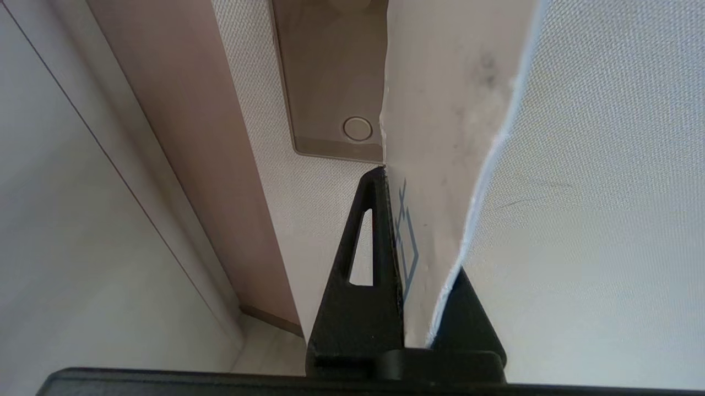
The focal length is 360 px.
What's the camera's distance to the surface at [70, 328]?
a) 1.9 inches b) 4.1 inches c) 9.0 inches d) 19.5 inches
d) 19.5 inches
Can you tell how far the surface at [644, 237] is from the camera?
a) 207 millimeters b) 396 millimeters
a) 207 millimeters
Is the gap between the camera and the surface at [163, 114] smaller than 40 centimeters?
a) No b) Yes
a) No
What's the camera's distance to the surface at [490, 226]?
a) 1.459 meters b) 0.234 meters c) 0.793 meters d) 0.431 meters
b) 0.234 meters
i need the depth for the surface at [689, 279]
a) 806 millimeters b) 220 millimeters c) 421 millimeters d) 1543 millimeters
b) 220 millimeters
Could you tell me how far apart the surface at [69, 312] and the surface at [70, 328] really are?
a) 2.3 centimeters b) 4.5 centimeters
a) 2.3 centimeters
